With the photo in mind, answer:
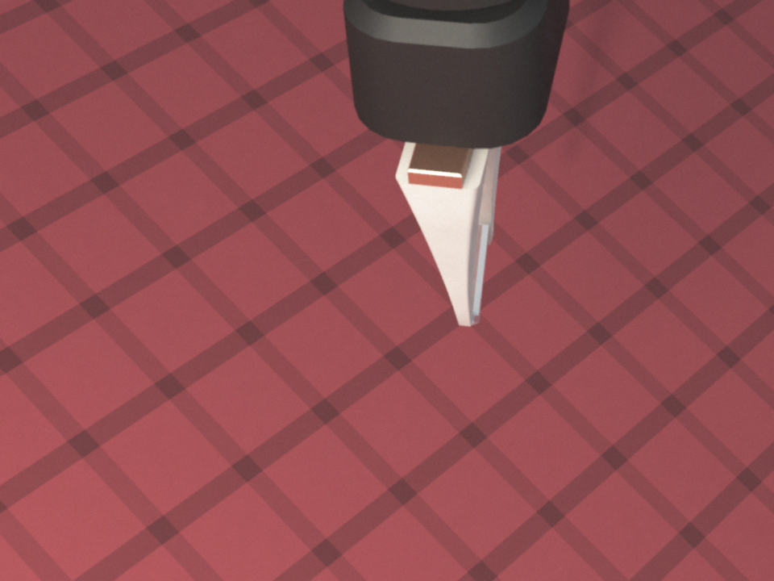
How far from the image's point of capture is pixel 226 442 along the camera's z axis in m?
0.69

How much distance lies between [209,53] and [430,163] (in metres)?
0.30

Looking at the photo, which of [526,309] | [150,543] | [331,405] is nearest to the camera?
[150,543]

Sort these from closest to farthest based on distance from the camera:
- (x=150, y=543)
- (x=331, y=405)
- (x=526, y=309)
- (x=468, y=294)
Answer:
1. (x=468, y=294)
2. (x=150, y=543)
3. (x=331, y=405)
4. (x=526, y=309)

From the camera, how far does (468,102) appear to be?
0.51 metres

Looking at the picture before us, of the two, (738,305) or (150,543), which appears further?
(738,305)

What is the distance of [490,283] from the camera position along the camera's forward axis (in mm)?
785

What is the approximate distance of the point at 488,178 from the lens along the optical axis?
61.3cm

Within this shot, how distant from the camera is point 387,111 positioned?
0.52 m

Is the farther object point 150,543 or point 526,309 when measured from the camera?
point 526,309

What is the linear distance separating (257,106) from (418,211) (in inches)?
10.66

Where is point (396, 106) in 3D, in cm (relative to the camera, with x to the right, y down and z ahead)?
(0.3, -5.1, 51.5)

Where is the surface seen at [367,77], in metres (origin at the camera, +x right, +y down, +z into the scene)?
(-0.006, -0.059, 0.513)

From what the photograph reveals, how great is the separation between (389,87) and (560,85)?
0.37m

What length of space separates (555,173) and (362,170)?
0.313 ft

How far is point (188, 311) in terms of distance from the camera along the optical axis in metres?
0.72

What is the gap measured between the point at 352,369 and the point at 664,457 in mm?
137

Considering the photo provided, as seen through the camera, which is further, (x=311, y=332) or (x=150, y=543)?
(x=311, y=332)

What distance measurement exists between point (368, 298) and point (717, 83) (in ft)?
0.83

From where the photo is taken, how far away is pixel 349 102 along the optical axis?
0.82 meters

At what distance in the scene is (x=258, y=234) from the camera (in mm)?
759

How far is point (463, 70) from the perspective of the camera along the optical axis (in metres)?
0.50

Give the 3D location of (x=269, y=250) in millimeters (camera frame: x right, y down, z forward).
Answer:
(-48, -16, 756)
